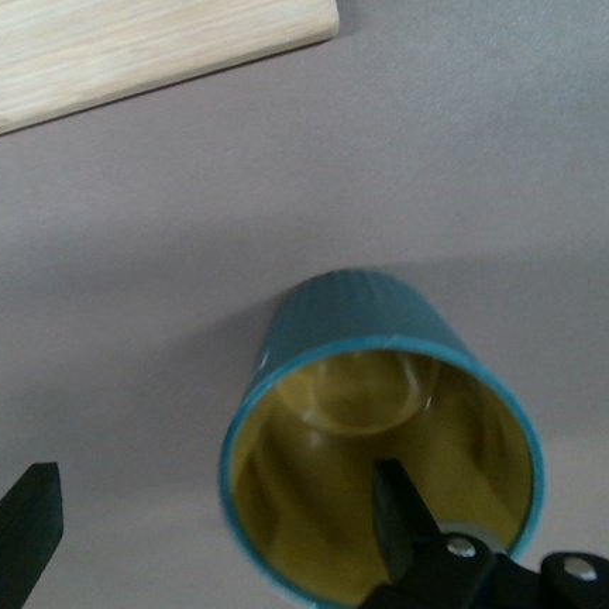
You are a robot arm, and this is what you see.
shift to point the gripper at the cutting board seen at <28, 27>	Left 7.2 cm / up 14.6 cm
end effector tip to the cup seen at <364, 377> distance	8.2 cm
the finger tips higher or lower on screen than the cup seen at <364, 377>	Lower
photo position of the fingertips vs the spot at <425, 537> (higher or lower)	Higher
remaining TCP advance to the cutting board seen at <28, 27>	5.7 cm
